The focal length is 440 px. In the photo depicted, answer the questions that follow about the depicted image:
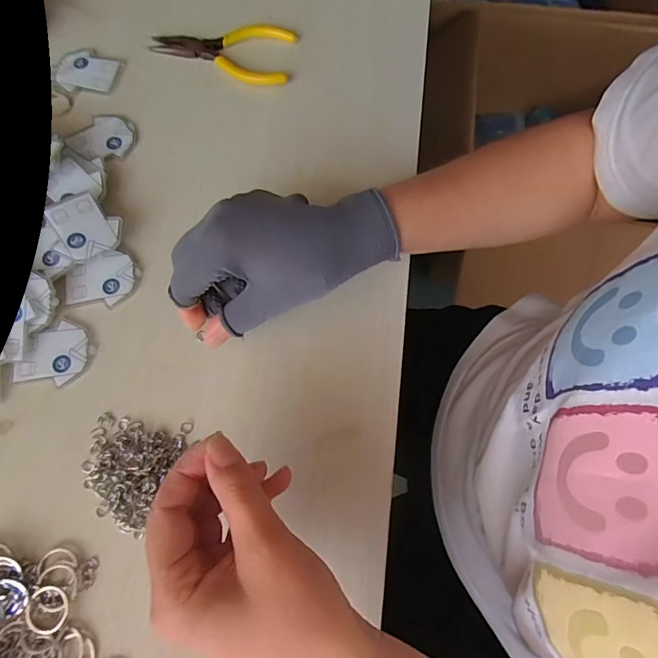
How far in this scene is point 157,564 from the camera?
186mm

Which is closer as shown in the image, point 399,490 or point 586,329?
point 586,329

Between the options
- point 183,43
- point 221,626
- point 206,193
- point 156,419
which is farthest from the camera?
point 183,43

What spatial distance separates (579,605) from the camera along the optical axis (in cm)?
17.6

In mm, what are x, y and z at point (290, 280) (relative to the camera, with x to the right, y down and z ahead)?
(-23, -29, 259)

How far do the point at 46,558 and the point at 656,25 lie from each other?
4.469 ft

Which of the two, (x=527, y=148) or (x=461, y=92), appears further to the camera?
(x=461, y=92)

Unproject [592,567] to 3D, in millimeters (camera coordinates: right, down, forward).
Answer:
(106, 96, 175)

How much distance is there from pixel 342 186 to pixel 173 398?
20.8 cm

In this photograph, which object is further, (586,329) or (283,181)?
(283,181)

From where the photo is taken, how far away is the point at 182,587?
182mm

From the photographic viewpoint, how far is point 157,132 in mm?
366

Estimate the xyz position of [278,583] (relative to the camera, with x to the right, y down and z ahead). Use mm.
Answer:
(-21, 105, 180)

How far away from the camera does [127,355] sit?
1.005 feet

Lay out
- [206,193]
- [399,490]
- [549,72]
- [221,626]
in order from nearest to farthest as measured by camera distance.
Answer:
1. [221,626]
2. [206,193]
3. [399,490]
4. [549,72]

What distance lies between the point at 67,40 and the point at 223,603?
1.579ft

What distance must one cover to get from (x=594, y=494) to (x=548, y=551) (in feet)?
0.124

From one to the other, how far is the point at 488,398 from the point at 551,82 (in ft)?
3.233

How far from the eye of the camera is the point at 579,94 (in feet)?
3.464

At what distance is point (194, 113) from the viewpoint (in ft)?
1.207

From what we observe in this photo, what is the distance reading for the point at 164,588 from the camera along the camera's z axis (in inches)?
7.13

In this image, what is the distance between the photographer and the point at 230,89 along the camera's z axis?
376mm

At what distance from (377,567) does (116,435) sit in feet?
0.611
